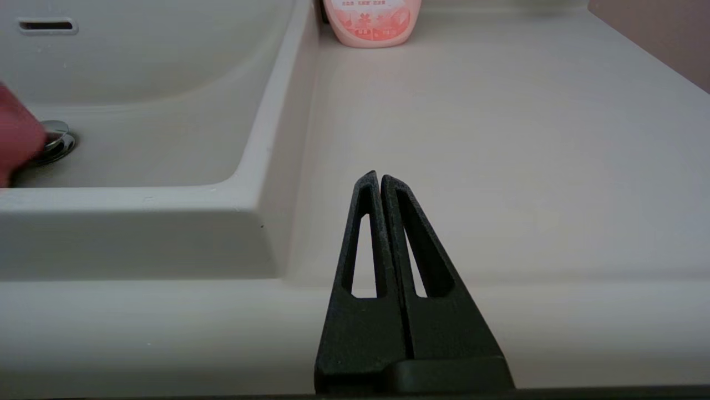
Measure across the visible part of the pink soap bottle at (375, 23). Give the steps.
Actual span: about 9.1 cm
Edge pixels: (330, 23), (414, 23)
Span in the image = 414 - 330 = 84 px
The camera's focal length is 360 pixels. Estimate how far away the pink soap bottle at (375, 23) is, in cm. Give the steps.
Depth = focal length * actual span / span in the image = 360 * 9.1 / 84 = 39.0 cm
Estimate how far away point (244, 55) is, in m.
0.405
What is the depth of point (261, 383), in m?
0.167
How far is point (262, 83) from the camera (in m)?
0.381
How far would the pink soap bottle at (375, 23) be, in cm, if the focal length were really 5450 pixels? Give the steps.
Depth = focal length * actual span / span in the image = 5450 * 9.1 / 84 = 590.4 cm
